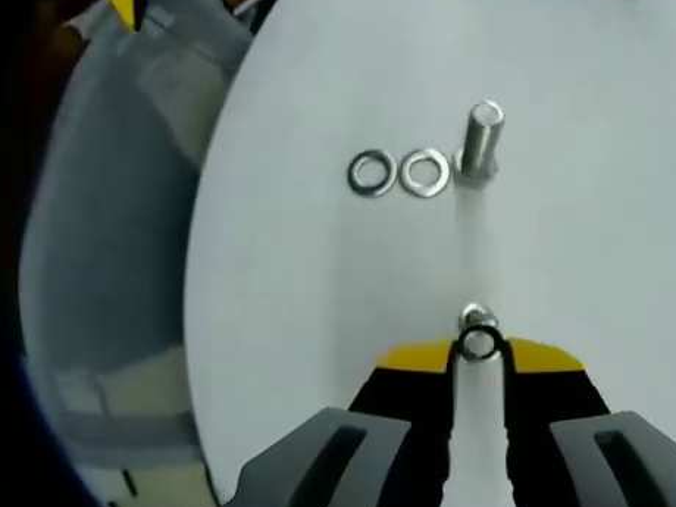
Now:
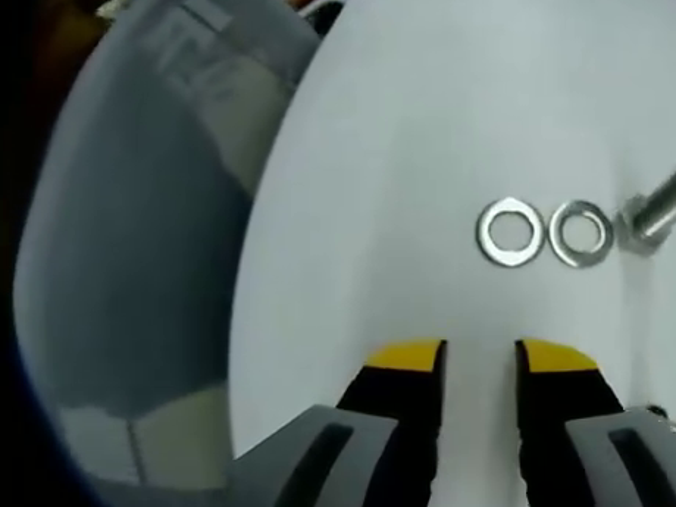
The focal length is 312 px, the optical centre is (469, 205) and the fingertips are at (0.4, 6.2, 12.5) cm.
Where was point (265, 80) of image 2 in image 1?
[206, 69]
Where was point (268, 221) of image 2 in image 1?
[215, 195]
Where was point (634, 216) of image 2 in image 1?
[461, 156]
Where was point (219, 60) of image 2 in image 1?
[166, 50]
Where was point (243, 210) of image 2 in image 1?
[191, 182]
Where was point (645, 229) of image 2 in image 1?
[469, 165]
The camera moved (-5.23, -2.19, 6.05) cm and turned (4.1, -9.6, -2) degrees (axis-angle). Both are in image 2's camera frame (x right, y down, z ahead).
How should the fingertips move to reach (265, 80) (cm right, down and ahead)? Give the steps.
In image 1: (206, 69)
Lens distortion: too large to triangulate
Depth by eye ≈ 20.8 cm
Right of the camera ≈ -17.4 cm
Down from the camera ≈ -10.6 cm
From the fingertips = (right, down, depth) - fingertips = (-17.4, -10.6, 20.8) - (0.4, 6.2, 12.5) = (-17.8, -16.8, 8.3) cm
Between the fingers? no
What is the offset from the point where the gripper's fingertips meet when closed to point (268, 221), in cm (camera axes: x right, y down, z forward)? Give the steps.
In image 1: (215, 195)
Lens distortion: too large to triangulate
Depth by eye ≈ 16.6 cm
Right of the camera ≈ -12.6 cm
Down from the camera ≈ 1.0 cm
From the fingertips = (right, down, depth) - fingertips = (-12.6, 1.0, 16.6) - (0.4, 6.2, 12.5) = (-13.0, -5.2, 4.1) cm
Between the fingers? no
